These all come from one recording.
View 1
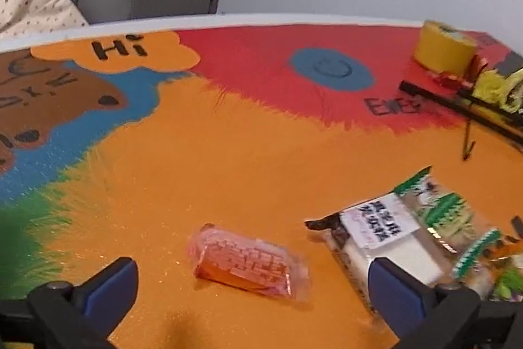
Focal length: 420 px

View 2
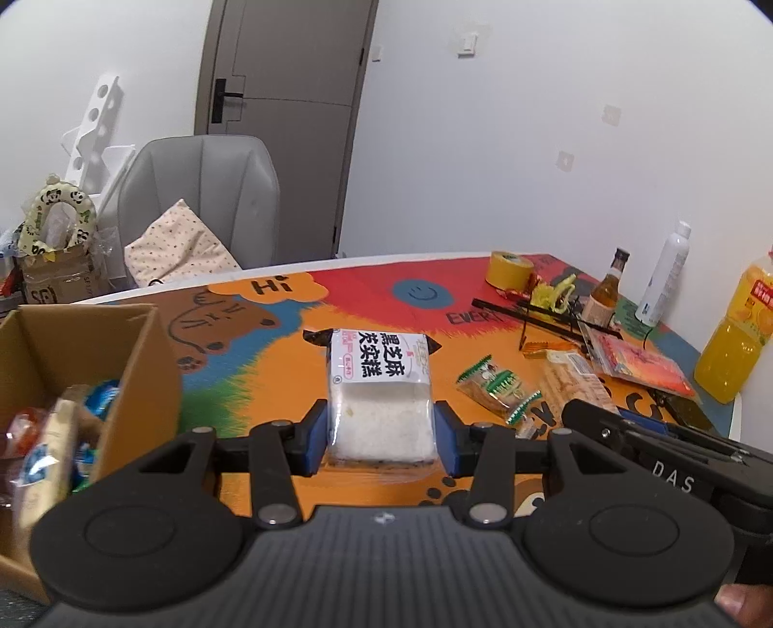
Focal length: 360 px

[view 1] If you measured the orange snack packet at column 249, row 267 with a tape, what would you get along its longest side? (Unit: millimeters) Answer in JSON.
{"answer_mm": 68}

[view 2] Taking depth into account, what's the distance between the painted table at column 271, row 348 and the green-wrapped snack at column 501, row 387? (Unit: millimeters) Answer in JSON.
{"answer_mm": 244}

